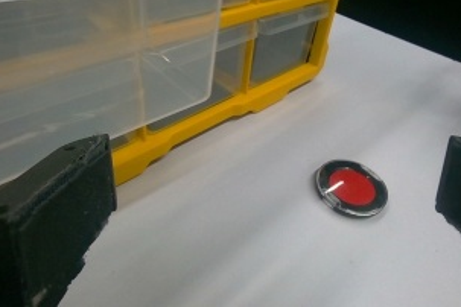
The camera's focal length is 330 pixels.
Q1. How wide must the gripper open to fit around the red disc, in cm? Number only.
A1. 3.9

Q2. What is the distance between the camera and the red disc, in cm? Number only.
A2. 28.7

